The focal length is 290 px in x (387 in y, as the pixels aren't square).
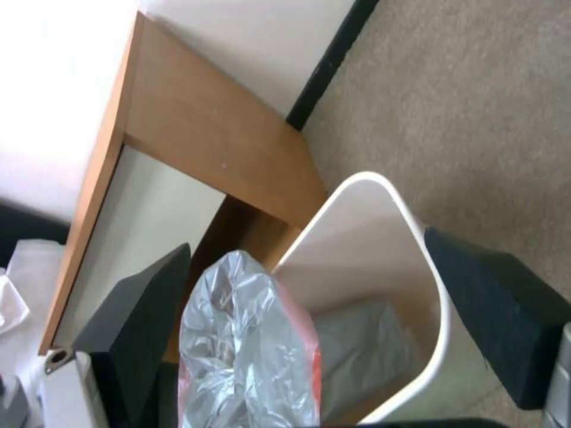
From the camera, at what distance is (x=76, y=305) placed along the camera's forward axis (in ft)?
1.56

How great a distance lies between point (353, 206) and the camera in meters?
0.29

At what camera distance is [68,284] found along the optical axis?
16.81 inches

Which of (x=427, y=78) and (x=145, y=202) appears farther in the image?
(x=427, y=78)

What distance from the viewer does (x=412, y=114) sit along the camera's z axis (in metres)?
0.57

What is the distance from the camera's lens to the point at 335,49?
2.425 feet

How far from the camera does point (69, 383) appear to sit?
2.65 inches

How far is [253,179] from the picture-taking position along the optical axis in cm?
50.3

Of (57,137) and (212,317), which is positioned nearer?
(212,317)

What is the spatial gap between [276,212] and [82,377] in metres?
0.44

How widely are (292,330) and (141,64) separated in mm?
409

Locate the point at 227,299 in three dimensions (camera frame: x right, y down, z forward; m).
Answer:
(-0.070, 0.074, 0.339)

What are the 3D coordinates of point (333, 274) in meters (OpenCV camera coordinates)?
(0.056, 0.054, 0.349)

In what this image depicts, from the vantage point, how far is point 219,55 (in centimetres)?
67.1

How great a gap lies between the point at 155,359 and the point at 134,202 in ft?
1.18

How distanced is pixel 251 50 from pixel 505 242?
0.58 metres

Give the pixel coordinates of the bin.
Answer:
(363, 351)

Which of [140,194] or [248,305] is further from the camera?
[140,194]
